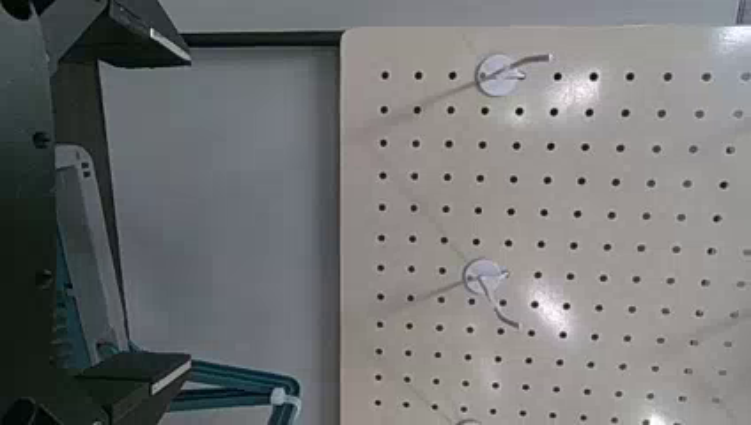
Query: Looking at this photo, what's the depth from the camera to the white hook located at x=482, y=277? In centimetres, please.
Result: 35.3 cm.
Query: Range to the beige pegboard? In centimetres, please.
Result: 34.3 cm.
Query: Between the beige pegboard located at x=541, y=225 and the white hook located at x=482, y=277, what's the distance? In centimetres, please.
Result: 6.9 cm.
